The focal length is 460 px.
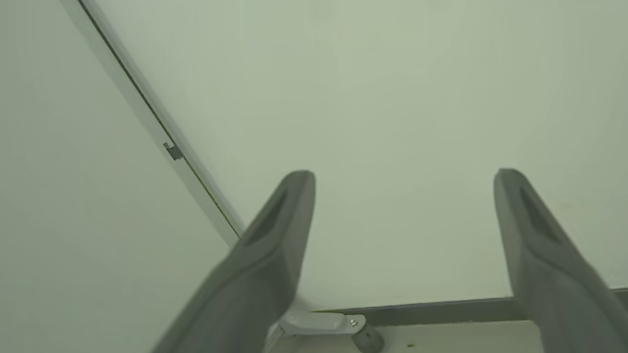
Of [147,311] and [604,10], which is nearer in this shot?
[604,10]

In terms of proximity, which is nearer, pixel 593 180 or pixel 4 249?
pixel 593 180

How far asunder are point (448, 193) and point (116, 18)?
0.63 m

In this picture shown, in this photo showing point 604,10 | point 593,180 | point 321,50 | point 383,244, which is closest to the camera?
point 604,10

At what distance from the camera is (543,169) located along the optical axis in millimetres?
563

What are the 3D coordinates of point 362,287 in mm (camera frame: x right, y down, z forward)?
(95, 219, 897)

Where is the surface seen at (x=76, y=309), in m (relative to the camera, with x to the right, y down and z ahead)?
(-0.341, 0.195, 0.755)

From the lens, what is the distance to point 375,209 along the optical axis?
30.10 inches

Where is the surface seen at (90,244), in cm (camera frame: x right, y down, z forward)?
(-33.5, 10.4, 78.6)

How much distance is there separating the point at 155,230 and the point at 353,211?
13.46 inches

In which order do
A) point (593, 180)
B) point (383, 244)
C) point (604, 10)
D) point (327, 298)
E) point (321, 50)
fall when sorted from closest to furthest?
point (604, 10), point (593, 180), point (321, 50), point (383, 244), point (327, 298)

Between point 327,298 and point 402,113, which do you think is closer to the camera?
point 402,113

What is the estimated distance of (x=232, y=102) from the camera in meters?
0.81

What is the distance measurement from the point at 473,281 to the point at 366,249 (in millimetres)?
201

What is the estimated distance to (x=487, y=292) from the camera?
735 millimetres

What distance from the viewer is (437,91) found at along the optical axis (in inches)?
23.26

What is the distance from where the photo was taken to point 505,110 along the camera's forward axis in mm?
551

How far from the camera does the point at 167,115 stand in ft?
2.99

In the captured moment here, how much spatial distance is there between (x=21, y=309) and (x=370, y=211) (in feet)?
1.65

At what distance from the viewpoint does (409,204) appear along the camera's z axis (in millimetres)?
722

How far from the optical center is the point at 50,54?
0.80 meters

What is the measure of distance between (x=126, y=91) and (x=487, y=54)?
2.074 feet

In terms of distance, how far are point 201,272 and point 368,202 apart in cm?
34.7
